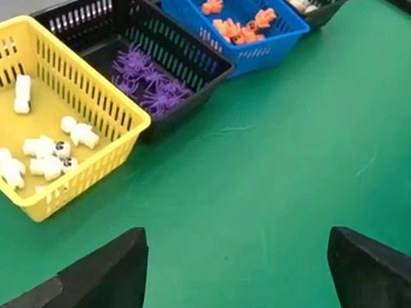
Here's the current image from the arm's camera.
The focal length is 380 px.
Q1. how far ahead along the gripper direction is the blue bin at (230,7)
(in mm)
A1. 422 mm

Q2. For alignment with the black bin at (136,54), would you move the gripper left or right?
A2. left

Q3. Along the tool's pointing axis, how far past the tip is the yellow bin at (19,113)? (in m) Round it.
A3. 0.22 m

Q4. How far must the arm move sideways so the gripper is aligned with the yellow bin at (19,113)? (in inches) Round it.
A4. left by 6 in

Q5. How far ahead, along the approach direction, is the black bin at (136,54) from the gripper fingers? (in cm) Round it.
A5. 31 cm

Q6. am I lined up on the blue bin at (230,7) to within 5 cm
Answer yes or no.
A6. no

